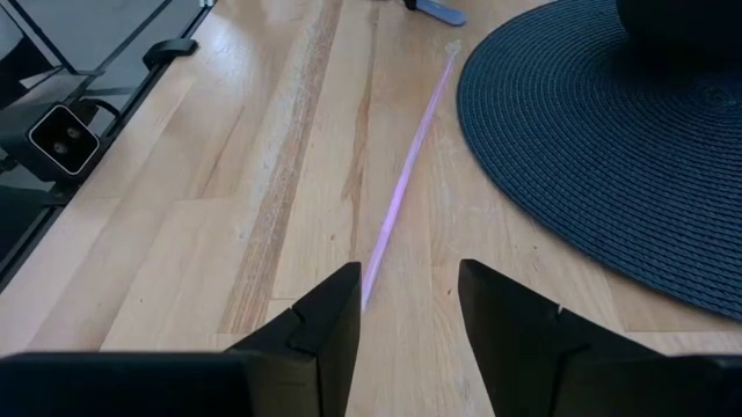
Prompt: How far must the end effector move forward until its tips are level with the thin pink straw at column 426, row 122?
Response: Counting only the direction the gripper points, the thin pink straw at column 426, row 122 is ahead of the jaw tips by 0.212 metres.

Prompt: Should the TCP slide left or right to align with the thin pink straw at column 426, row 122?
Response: Relative to the end effector, the thin pink straw at column 426, row 122 falls on the right.

